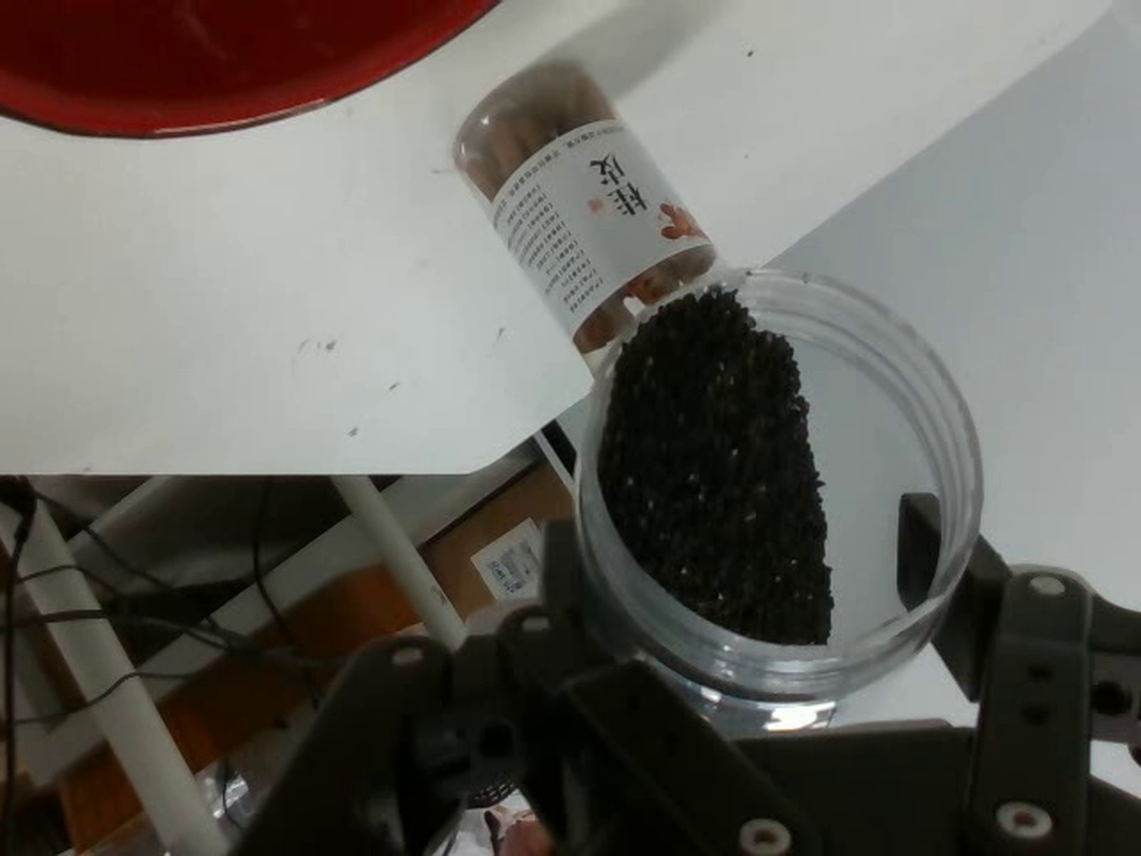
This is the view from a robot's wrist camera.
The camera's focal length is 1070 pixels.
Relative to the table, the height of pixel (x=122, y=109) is 5.9cm.
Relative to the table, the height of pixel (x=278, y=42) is 5.0cm.
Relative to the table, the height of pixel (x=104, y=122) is 6.0cm.
